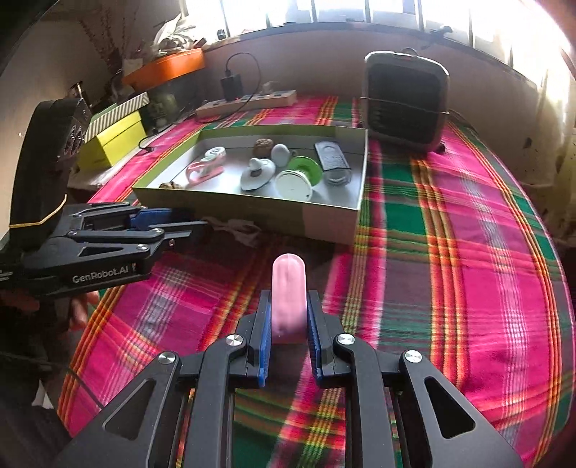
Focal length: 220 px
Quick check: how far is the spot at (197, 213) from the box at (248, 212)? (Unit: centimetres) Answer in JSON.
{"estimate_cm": 6.1}
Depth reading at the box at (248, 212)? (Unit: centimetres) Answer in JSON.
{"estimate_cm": 17.0}
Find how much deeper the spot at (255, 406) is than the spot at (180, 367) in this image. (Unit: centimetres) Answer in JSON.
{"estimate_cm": 3.3}
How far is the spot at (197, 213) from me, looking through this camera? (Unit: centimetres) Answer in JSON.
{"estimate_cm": 19.6}
